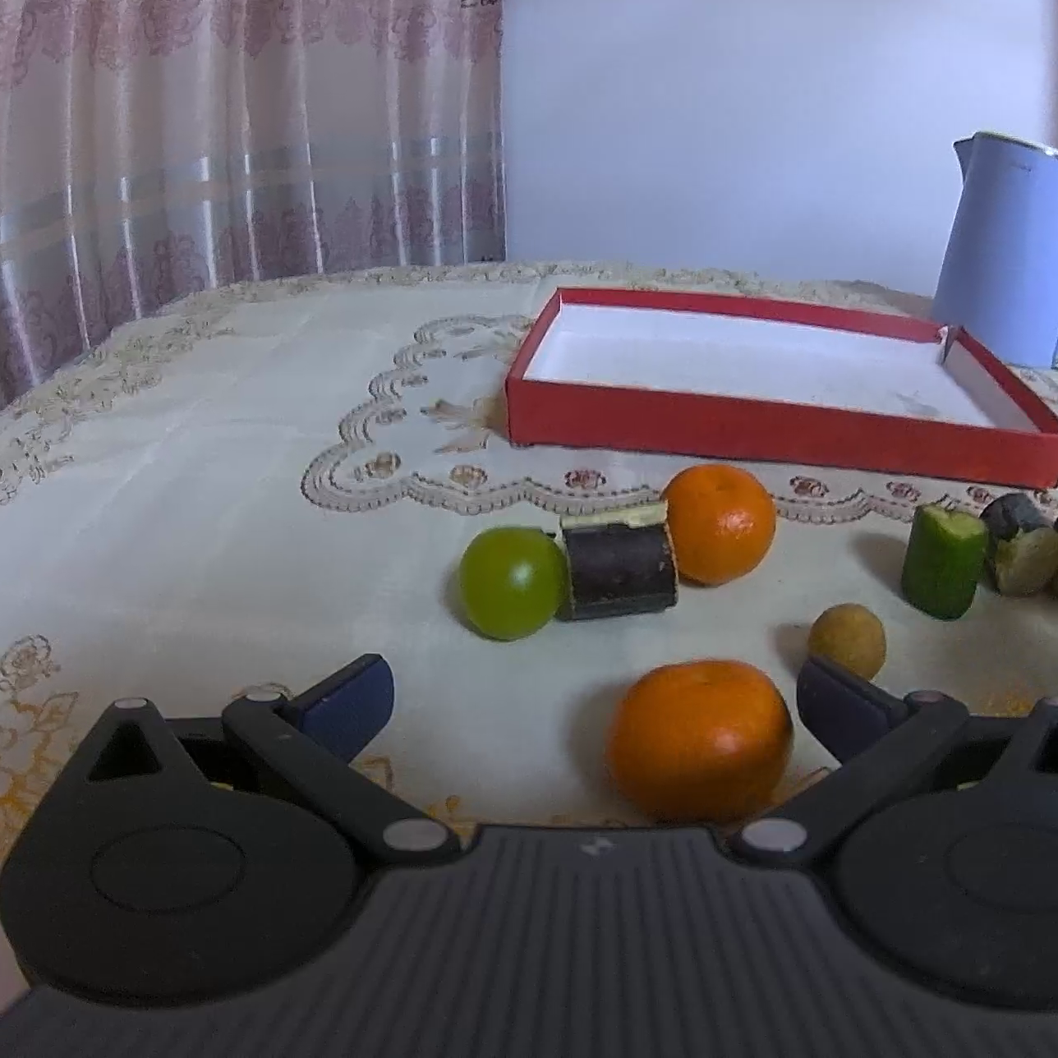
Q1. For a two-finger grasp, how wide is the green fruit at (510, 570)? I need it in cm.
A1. 3.2 cm

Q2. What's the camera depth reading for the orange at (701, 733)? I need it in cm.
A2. 12.1 cm

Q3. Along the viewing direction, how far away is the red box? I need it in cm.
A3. 26.6 cm

